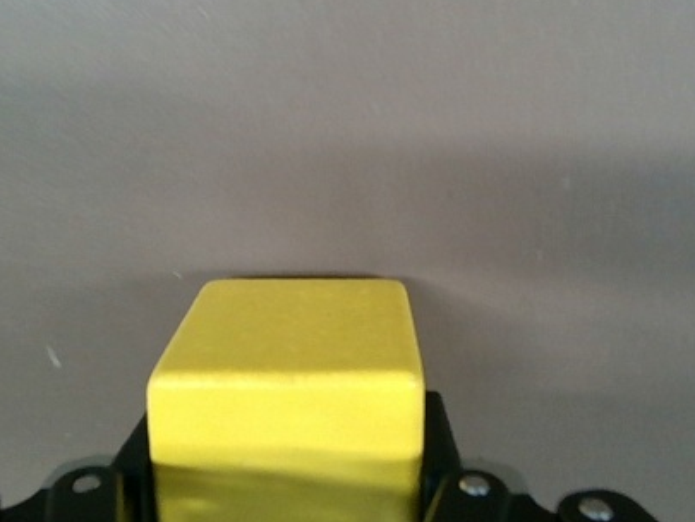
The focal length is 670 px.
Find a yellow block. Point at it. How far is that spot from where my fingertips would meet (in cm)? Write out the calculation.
Where the fingertips would meet: at (303, 428), depth ≈ 16.4 cm
Yellow block: at (287, 380), depth ≈ 11.7 cm
Forward = object depth - fingertip depth = 11.7 - 16.4 = -4.7 cm
Right of the fingertips ≈ 0.0 cm
Down from the fingertips ≈ -2.6 cm
Straight-line distance = √(forward² + right² + down²) = √((-4.7)² + 0.0² + (-2.6)²) = 5.4 cm
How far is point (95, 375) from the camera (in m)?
0.182
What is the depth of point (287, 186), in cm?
16.9
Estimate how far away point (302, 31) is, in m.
0.161
